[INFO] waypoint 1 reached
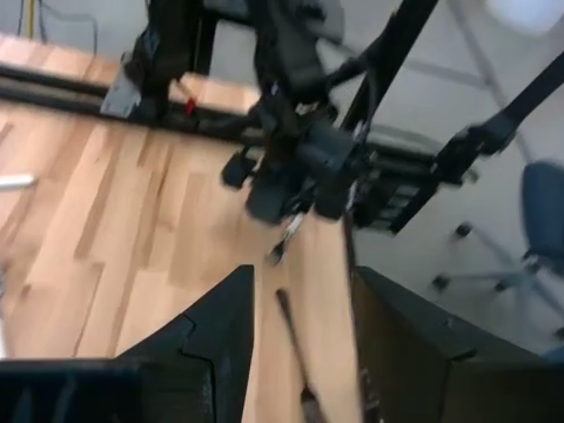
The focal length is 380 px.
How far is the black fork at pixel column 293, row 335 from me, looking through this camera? approximately 52.8cm
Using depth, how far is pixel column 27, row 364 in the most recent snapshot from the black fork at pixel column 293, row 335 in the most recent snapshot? approximately 52.0cm
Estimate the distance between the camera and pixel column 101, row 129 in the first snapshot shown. approximately 65.5cm
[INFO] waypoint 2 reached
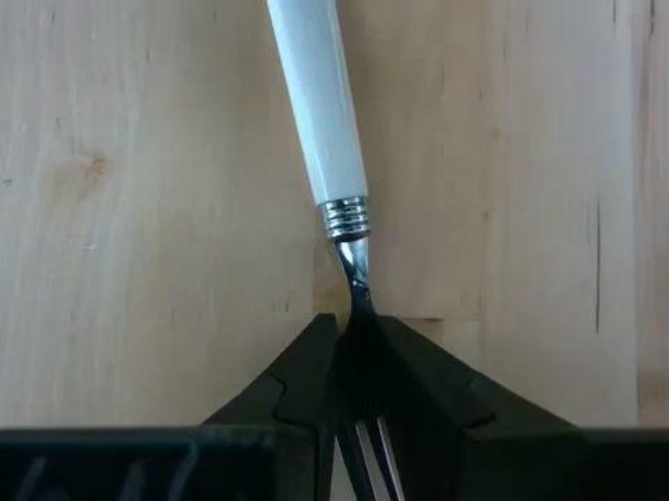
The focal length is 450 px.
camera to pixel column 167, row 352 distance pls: approximately 8.5cm
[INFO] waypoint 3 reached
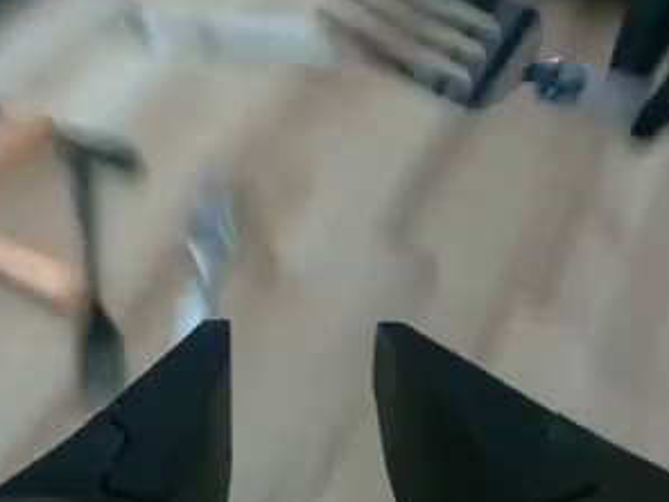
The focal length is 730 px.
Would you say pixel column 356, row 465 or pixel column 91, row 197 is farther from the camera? pixel column 91, row 197
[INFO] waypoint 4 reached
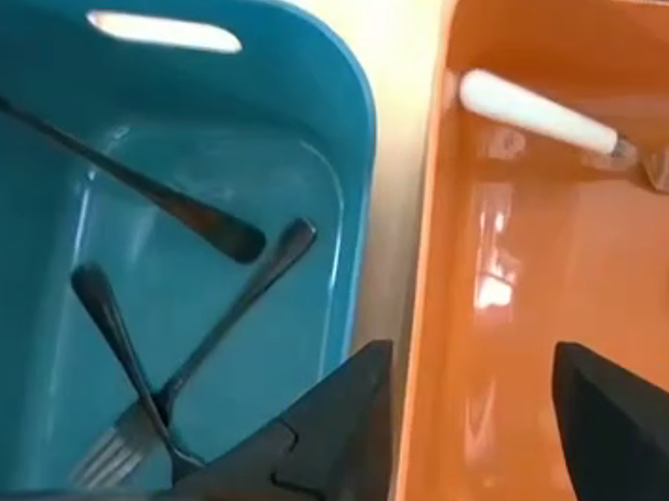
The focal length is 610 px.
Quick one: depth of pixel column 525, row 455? approximately 30.8cm
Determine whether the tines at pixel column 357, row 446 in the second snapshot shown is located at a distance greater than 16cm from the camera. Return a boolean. false
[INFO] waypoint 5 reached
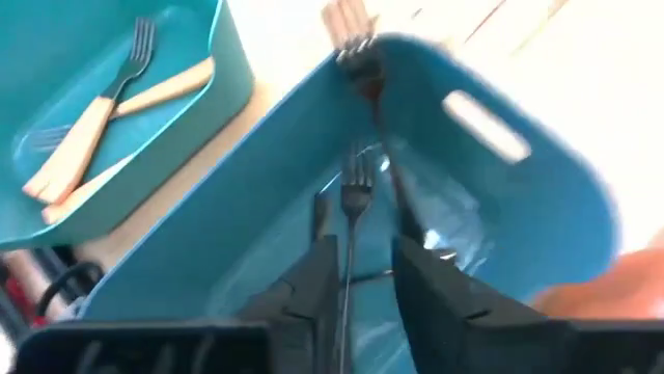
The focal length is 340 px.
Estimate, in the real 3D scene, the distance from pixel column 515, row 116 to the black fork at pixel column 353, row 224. approximately 15.4cm
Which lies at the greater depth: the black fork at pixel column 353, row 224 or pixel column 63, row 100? pixel column 63, row 100
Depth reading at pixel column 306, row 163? approximately 26.8cm
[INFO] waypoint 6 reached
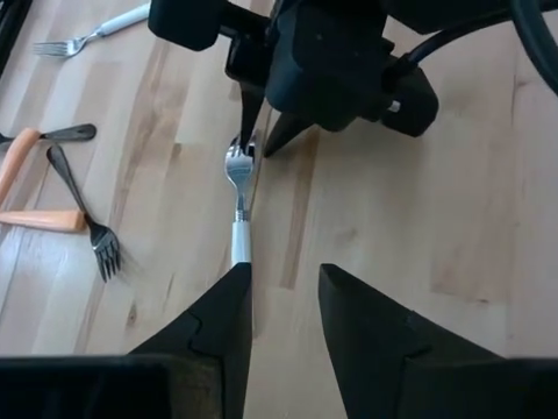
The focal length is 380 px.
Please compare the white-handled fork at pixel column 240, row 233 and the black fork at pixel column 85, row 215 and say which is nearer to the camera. the white-handled fork
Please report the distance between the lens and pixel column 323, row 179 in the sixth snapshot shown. approximately 28.9cm
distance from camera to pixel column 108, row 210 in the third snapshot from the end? approximately 34.4cm
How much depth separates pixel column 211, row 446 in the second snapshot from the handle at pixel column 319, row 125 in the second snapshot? approximately 5.5cm
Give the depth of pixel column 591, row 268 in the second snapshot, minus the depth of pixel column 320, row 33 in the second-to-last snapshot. -23.6cm
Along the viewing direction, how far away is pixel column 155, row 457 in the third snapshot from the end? approximately 32.6cm
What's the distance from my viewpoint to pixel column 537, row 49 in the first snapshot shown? approximately 392.0cm
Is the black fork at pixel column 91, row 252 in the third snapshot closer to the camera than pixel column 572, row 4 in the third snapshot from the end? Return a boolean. false
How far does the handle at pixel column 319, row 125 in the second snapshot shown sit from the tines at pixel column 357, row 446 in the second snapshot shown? approximately 6.4cm
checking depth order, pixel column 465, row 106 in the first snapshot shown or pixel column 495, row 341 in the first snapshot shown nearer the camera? pixel column 495, row 341 in the first snapshot shown
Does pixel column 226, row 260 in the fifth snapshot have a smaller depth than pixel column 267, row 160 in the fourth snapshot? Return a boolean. true
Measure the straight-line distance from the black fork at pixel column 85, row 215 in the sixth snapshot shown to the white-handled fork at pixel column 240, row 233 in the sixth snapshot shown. approximately 15.5cm
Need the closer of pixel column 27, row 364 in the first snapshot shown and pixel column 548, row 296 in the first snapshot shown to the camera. pixel column 27, row 364 in the first snapshot shown
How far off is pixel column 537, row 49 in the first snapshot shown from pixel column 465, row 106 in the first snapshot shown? approximately 178.8cm
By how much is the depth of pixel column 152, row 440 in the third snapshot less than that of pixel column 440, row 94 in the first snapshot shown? 283.1cm
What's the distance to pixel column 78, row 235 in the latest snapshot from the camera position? approximately 33.2cm
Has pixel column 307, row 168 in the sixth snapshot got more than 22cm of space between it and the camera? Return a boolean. true
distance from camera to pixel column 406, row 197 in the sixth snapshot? approximately 27.0cm
